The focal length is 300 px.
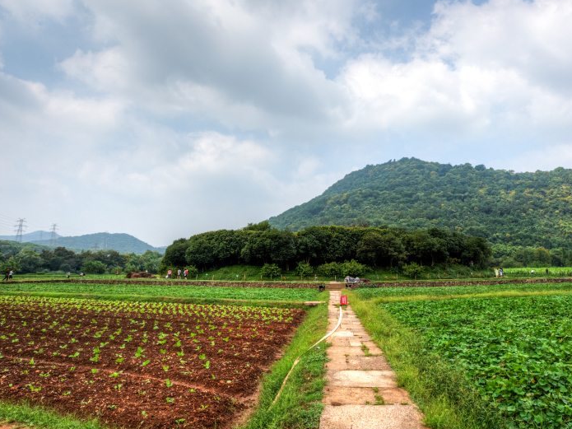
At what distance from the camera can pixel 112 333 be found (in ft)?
50.2

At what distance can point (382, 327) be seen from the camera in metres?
12.6

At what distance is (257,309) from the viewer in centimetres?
2220

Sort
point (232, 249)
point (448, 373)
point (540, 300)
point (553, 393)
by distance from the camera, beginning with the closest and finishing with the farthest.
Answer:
point (553, 393)
point (448, 373)
point (540, 300)
point (232, 249)

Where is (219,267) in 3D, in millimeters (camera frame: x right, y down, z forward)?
(-10576, 9221, 56513)

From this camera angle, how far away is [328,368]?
8.48 meters

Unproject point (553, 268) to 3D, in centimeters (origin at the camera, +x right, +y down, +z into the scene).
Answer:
(6162, 1283, 5949)

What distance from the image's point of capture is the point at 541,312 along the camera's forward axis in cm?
1455

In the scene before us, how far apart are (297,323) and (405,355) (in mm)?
9884

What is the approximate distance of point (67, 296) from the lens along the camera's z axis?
1242 inches

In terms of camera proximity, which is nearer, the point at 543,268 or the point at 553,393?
the point at 553,393

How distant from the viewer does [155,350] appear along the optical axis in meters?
12.4

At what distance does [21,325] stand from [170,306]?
7.79 meters

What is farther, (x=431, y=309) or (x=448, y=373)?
(x=431, y=309)

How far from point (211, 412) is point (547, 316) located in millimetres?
15790

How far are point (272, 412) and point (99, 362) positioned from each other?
24.2 ft

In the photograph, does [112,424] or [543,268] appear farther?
[543,268]

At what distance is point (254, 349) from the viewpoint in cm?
1220

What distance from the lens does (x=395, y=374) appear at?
767 cm

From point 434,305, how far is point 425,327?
717 centimetres

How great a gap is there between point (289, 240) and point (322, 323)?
32581 millimetres

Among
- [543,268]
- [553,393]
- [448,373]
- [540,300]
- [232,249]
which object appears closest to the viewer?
[553,393]

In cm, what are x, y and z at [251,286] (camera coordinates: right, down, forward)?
(-351, 892, 3908)
